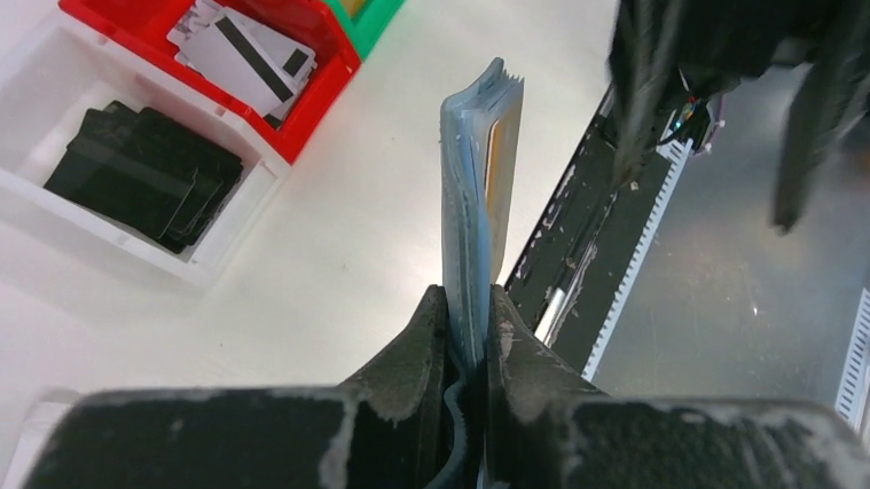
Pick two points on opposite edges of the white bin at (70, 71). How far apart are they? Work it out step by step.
Real span ≈ 12.1 cm
Opposite edges: (75, 225), (165, 75)
Span in pixels = √((165 - 75)² + (225 - 75)²) = 175 px
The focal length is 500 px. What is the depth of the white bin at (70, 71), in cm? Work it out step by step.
Depth = focal length × real span / span in pixels = 500 × 12.1 / 175 = 34.6 cm
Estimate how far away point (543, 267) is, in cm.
51.8
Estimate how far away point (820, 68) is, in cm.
15.2
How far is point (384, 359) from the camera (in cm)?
9.1
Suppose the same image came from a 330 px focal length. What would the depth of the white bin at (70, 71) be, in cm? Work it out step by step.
Depth = focal length × real span / span in pixels = 330 × 12.1 / 175 = 22.8 cm
